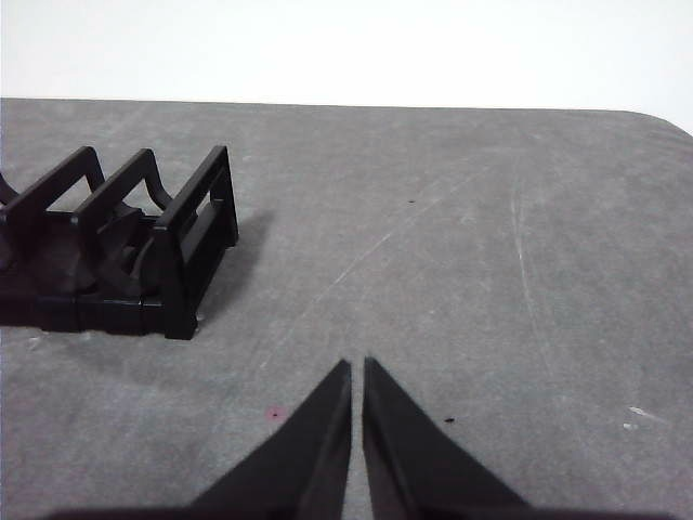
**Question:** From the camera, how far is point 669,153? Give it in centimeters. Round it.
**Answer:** Approx. 57 cm

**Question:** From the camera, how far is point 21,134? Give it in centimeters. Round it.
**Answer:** Approx. 56 cm

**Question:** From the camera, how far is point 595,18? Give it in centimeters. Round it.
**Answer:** Approx. 63 cm

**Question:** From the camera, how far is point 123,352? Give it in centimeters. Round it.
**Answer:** Approx. 28 cm

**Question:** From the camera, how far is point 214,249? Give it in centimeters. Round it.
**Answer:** Approx. 35 cm

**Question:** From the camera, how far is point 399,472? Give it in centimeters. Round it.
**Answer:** Approx. 7 cm

